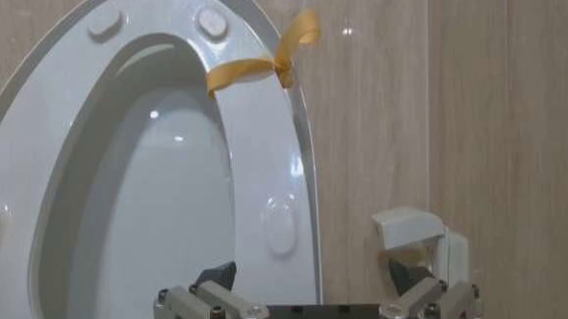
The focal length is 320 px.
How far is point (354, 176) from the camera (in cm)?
70.7
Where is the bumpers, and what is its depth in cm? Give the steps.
Location: (212, 24)
Edges: (200, 10), (224, 35)
Span in pixels = √((224 - 200)² + (35 - 10)²) = 35 px
Real span ≈ 4.2 cm
Depth = focal length · real span / span in pixels = 320 · 4.2 / 35 = 38.4 cm
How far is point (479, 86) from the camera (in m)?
0.54
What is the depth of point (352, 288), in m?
0.69
